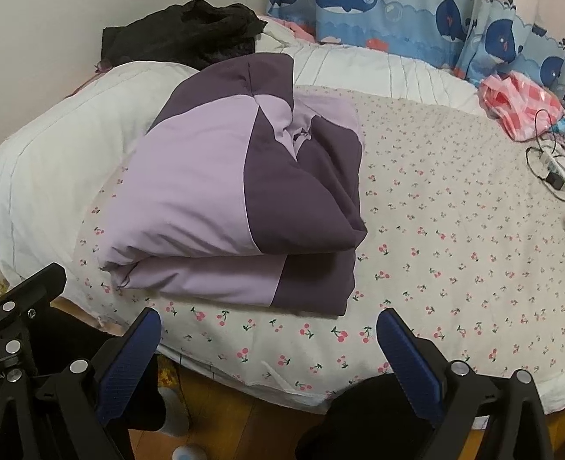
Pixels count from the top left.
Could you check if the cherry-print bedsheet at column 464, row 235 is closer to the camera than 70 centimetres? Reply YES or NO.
YES
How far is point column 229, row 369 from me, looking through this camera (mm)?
Around 288 millimetres.
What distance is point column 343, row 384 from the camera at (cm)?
Estimated at 25.7 centimetres.
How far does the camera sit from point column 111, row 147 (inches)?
Somewhere near 15.7 inches.
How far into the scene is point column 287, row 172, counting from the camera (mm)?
About 230 millimetres from the camera.
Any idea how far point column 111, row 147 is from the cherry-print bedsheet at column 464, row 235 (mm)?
Somewhere around 622 millimetres.
